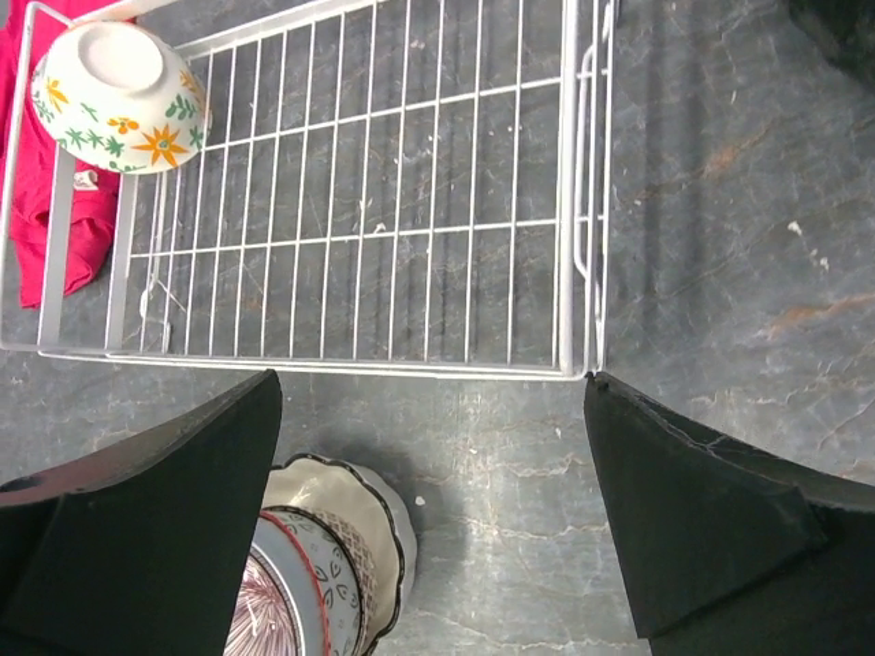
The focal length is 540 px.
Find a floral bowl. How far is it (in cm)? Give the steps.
Position in the image: (116, 96)
Endpoints: (80, 159), (164, 44)
Span in the image = sqrt((164 - 80)^2 + (159 - 44)^2) = 142 px
Physical span ≈ 10.4 cm
Depth = focal length * physical span / span in the image = 540 * 10.4 / 142 = 39.5 cm
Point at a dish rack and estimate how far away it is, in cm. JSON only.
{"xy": [387, 212], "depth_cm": 40.5}
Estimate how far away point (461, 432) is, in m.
0.37
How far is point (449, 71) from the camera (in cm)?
39.2
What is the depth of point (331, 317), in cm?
41.9
